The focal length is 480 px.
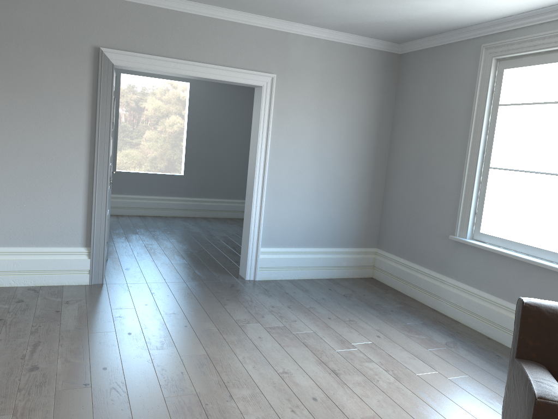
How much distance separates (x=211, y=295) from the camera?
4625 mm

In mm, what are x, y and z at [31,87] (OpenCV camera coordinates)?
(-2152, -1067, 4207)

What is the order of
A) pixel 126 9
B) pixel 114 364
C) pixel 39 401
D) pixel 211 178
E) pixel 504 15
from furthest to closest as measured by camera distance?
pixel 211 178
pixel 126 9
pixel 504 15
pixel 114 364
pixel 39 401

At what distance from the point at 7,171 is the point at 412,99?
162 inches

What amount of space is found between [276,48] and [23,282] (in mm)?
3325

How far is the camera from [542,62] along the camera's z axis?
12.8 ft

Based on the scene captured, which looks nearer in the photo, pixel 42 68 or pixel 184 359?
pixel 184 359

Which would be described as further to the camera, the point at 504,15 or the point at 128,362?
the point at 504,15

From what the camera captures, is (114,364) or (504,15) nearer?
(114,364)

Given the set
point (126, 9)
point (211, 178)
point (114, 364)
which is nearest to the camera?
point (114, 364)

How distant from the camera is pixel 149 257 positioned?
5810mm

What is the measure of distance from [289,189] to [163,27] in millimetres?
2064

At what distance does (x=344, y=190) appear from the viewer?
220 inches

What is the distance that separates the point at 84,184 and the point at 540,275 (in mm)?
4007

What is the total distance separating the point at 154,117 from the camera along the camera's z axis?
10787 mm

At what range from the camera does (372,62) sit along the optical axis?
5.45 meters

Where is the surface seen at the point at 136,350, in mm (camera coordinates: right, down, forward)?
(-978, 968, 3329)

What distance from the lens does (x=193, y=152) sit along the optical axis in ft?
29.2

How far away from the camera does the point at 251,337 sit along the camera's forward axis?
3.72m

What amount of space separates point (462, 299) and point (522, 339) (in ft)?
6.71

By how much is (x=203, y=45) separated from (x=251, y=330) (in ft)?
9.03

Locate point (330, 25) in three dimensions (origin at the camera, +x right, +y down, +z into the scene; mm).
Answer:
(529, -1879, 4924)

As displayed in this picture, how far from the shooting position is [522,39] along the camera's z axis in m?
4.00
